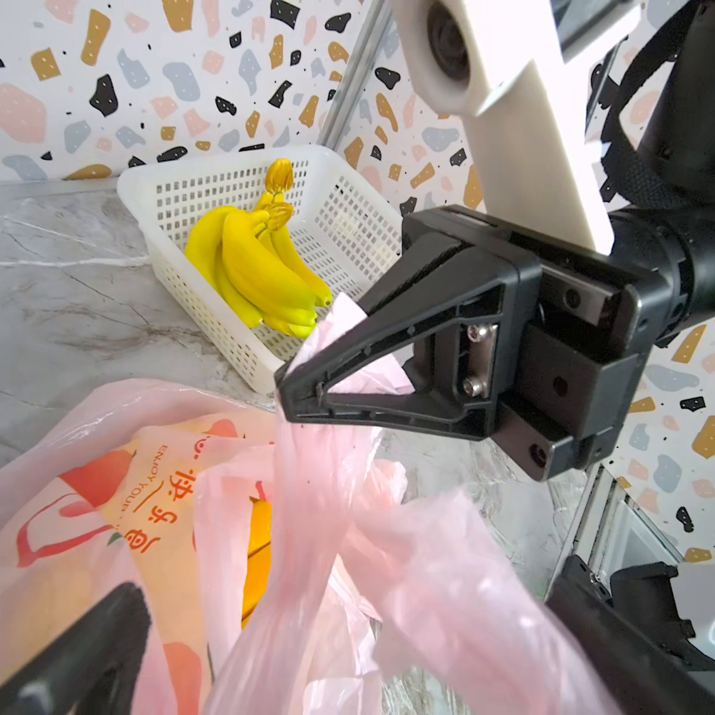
- L/R offset from the fingertips to the banana located at [259, 274] (centimetres; positive means right): -8.9
- forward distance from the gripper tips along the approach axis to the banana located at [259, 274] (centimetres): 34.6
